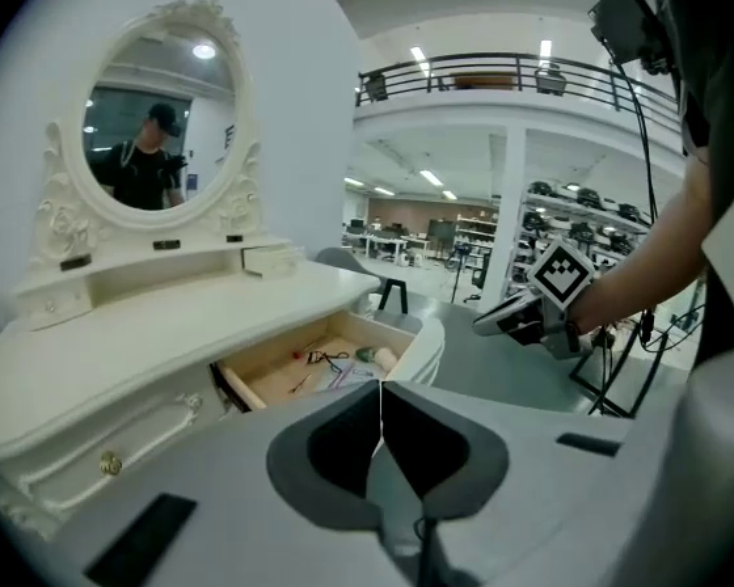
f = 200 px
Camera distance of the drawer @ [298, 364]?
Around 0.41 m
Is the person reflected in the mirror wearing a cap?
Yes, the person in the reflection is wearing a dark cap.
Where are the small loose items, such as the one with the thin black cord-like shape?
They are inside the open drawer of the white dressing table.
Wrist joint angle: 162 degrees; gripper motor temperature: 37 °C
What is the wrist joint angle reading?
The wrist joint angle reads 162 degrees.
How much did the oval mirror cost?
Can't tell from the photo.
